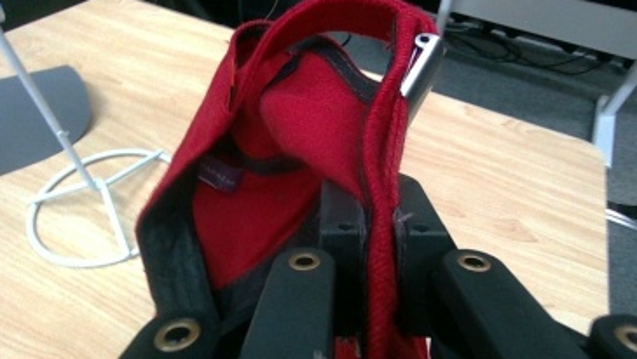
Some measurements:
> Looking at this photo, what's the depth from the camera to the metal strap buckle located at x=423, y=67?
around 102 millimeters
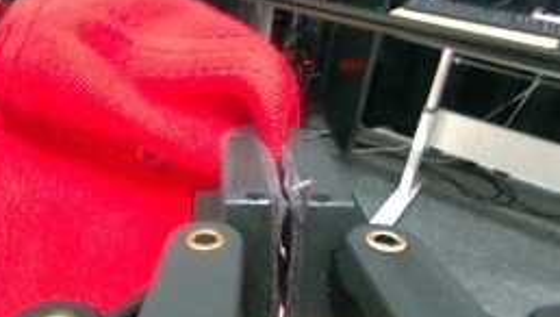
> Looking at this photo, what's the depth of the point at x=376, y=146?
around 2239 millimeters
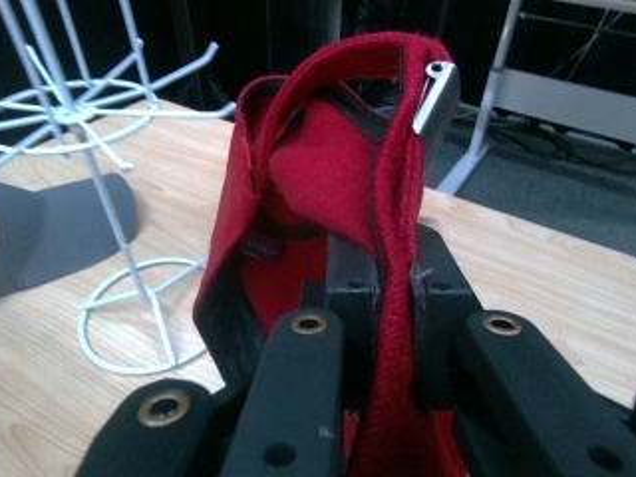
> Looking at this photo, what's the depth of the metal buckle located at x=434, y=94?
around 105 millimeters
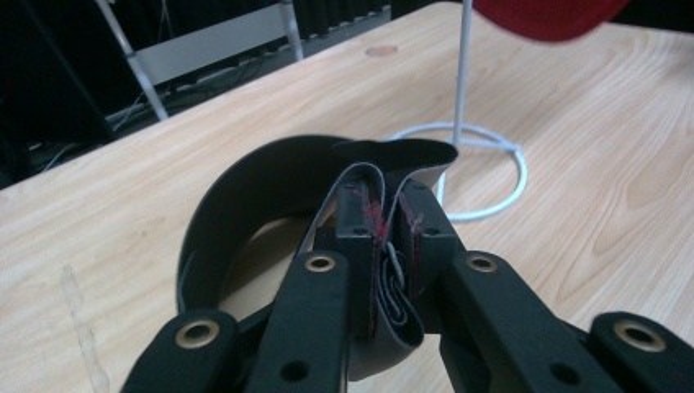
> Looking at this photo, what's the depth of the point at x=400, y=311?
around 84 millimeters
